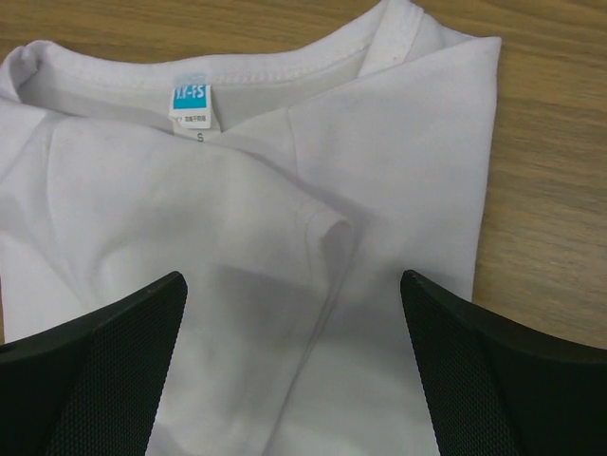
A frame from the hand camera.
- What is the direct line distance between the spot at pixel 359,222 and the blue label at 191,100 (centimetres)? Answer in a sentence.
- The estimated distance from the blue label at 191,100 to the spot at pixel 359,222 is 9.1 cm.
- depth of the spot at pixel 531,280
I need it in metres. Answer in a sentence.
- From the viewpoint of this photo, the spot at pixel 531,280 is 0.141 m away.
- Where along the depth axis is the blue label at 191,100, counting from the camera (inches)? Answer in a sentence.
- The blue label at 191,100 is at a depth of 6.4 in.
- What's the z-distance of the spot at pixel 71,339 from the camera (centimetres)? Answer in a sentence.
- The spot at pixel 71,339 appears at a camera distance of 8.1 cm.
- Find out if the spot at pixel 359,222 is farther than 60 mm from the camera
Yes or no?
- yes
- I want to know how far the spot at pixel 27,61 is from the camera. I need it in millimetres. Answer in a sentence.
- From where the picture was taken, the spot at pixel 27,61 is about 183 mm away.
